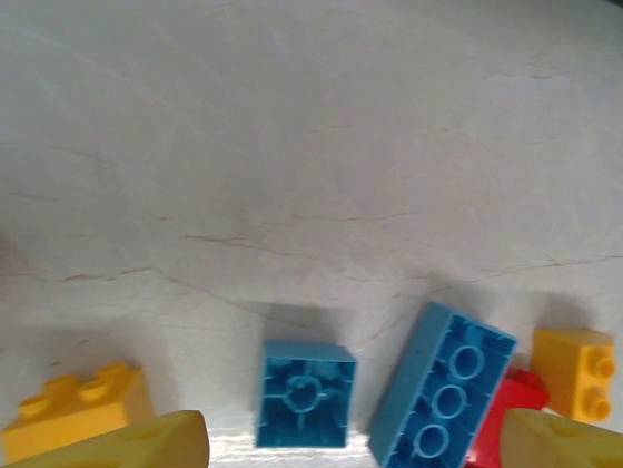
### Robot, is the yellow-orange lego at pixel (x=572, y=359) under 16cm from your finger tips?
Yes.

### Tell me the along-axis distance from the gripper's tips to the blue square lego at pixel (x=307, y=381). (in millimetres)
Approx. 56mm.

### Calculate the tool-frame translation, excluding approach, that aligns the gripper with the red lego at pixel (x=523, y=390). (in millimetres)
Right by 70mm, down by 50mm.

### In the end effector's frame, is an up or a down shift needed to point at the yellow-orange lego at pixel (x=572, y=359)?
Down.

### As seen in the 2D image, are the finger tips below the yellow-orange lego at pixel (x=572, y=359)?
Yes.

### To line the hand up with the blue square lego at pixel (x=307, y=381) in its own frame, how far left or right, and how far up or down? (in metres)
Left by 0.016m, down by 0.033m.

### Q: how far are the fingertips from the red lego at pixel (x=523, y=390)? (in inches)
Approx. 4.3in.

